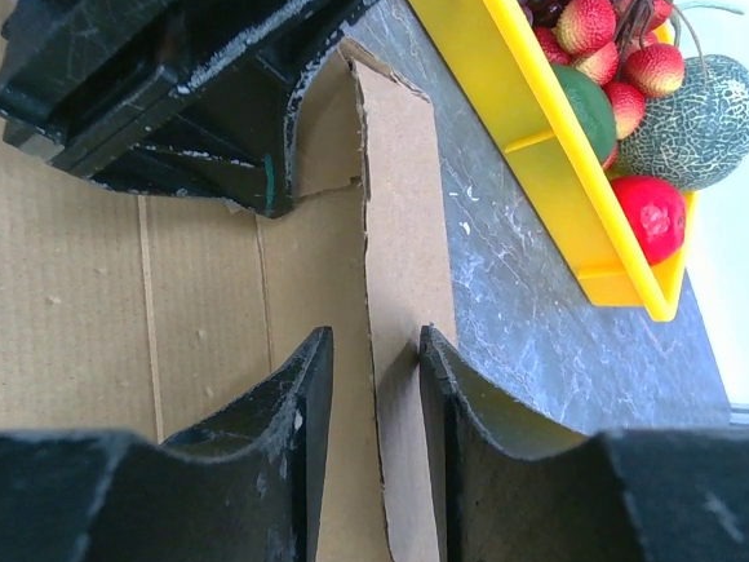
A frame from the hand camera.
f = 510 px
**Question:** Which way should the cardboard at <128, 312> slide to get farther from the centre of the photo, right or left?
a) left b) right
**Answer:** a

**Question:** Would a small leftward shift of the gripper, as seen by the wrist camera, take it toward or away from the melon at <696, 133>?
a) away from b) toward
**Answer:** a

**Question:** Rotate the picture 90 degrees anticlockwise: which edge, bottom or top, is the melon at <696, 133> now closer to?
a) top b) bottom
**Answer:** a

